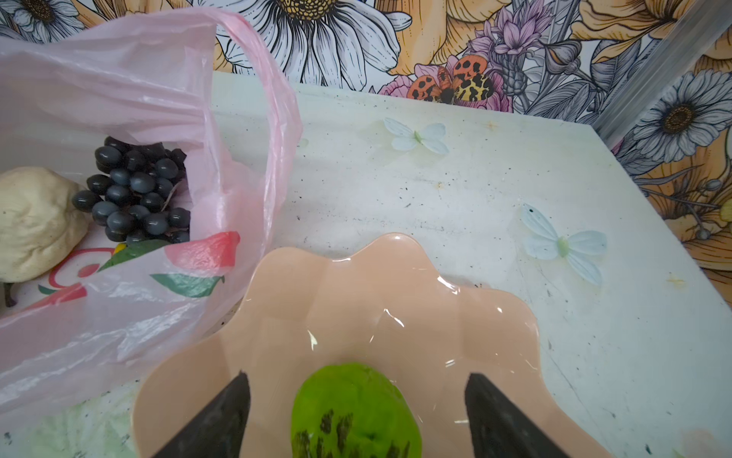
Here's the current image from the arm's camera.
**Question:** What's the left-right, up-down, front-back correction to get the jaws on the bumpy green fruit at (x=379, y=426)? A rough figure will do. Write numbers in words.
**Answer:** One centimetre to the right, five centimetres down and two centimetres forward.

